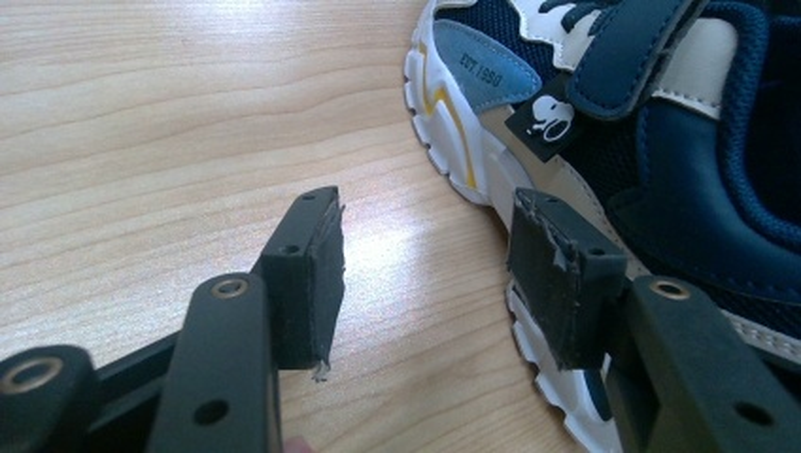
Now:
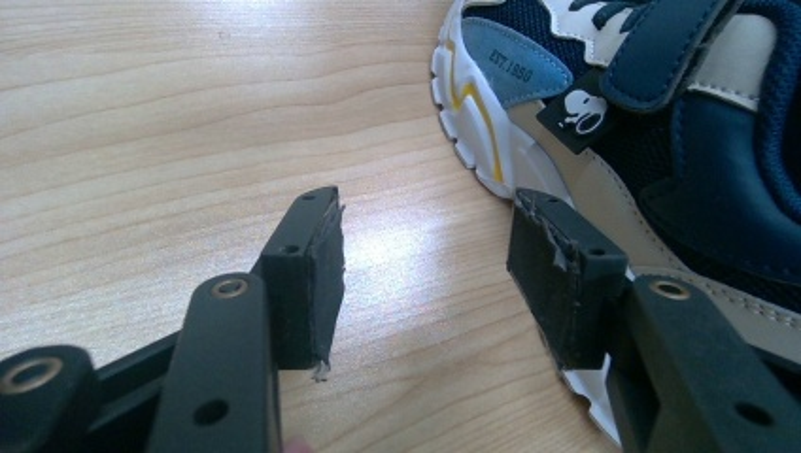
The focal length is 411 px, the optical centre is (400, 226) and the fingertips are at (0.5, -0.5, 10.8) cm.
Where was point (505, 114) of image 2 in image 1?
[476, 119]
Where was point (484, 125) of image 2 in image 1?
[456, 131]
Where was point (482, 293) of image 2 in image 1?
[460, 302]
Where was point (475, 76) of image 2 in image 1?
[446, 80]
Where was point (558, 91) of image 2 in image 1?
[526, 96]
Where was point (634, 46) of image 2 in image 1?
[599, 51]
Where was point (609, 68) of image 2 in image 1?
[575, 74]
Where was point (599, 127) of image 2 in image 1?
[566, 134]
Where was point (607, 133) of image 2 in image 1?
[574, 140]
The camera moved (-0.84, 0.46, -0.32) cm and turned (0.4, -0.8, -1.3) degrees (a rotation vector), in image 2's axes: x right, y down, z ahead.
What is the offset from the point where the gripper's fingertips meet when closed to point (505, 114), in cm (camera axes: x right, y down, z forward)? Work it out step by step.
In image 1: (476, 119)
Lens distortion: small
Without the rotation = (476, 119) rotated by (-0.4, 0.8, 1.3) degrees = (484, 124)
Parallax in x = 484 - 505 = -21 px
Pixels from centre = 484 - 400 = 84 px
Depth = (focal length * move right - pixels from centre * move ahead) / parallax = (411 * (-0.84) - 84 * (-0.32)) / (-21) = (-345.24 - (-26.88)) / (-21) = -318.36 / (-21) = 15.2 cm
Right of the camera = (x - centre x) * depth / focal length = (505 - 400) * 15.2 / 411 = 3.9 cm
Down from the camera = (y - centre y) * depth / focal length = (114 - 226) * 15.2 / 411 = -4.1 cm
Offset = (right, down, depth) - fingertips = (3.9, -4.1, 15.2) - (0.5, -0.5, 10.8) = (3.4, -3.6, 4.4) cm
Between the fingers? no
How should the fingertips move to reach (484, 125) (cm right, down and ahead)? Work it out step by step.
In image 1: (456, 131)
Lens distortion: small
Without the rotation = (456, 131) rotated by (-0.4, 0.8, 1.3) degrees = (464, 135)
Parallax in x = 464 - 484 = -20 px
Pixels from centre = 464 - 400 = 64 px
Depth = (focal length * move right - pixels from centre * move ahead) / parallax = (411 * (-0.84) - 64 * (-0.32)) / (-20) = (-345.24 - (-20.48)) / (-20) = -324.76 / (-20) = 16.2 cm
Right of the camera = (x - centre x) * depth / focal length = (484 - 400) * 16.2 / 411 = 3.3 cm
Down from the camera = (y - centre y) * depth / focal length = (125 - 226) * 16.2 / 411 = -4.0 cm
Offset = (right, down, depth) - fingertips = (3.3, -4.0, 16.2) - (0.5, -0.5, 10.8) = (2.8, -3.5, 5.4) cm
Between the fingers? no
